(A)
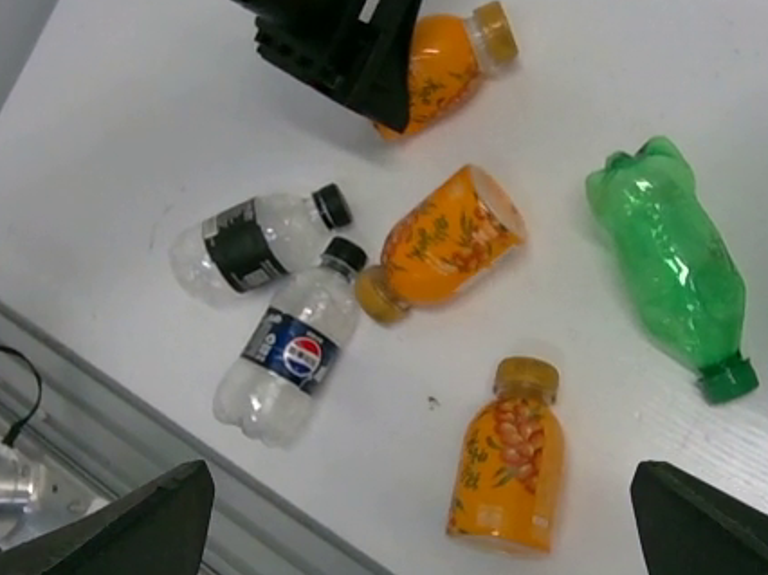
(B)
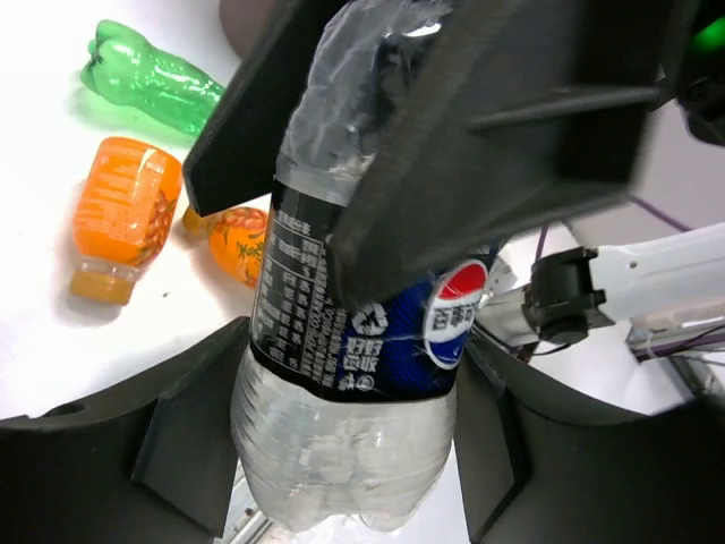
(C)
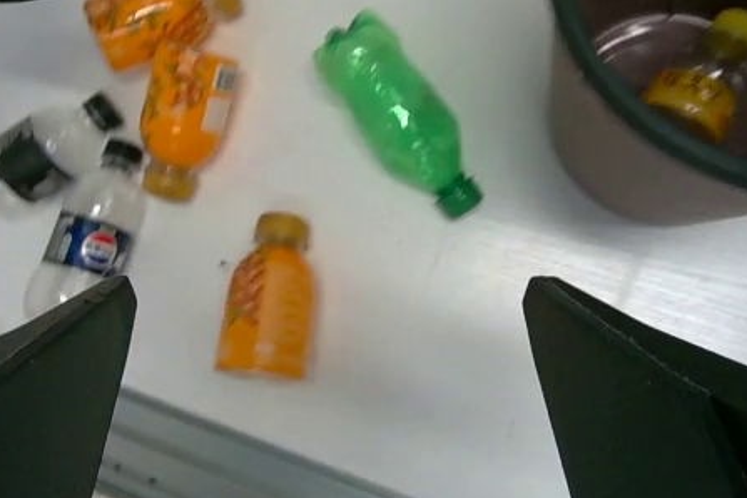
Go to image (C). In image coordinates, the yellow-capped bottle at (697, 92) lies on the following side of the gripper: right.
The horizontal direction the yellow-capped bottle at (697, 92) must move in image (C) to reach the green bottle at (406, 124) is left.
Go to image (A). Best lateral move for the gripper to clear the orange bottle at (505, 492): left.
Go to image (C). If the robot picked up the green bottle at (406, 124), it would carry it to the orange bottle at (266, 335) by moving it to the left in the frame.
